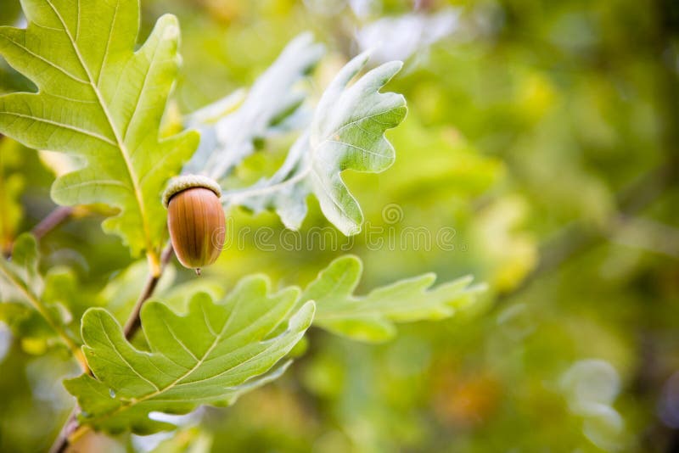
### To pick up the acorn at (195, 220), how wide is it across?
16 mm.

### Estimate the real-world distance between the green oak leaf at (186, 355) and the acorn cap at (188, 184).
49 mm.

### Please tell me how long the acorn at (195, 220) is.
28 mm.

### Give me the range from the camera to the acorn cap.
270 mm.

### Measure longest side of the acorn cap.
15 mm.

